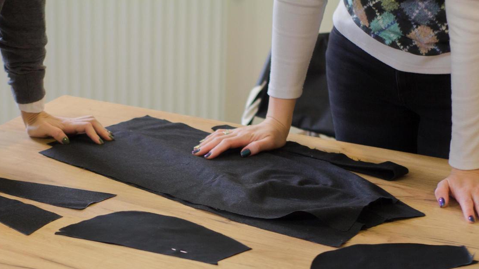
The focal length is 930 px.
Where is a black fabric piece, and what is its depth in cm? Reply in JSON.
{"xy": [238, 180], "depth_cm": 153.5}
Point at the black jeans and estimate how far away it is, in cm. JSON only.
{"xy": [387, 102], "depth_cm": 172.4}
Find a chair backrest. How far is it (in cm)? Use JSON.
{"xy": [307, 102], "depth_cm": 244.4}
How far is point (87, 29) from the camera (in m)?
2.779
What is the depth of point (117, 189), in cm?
153.5
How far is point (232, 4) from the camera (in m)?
2.941
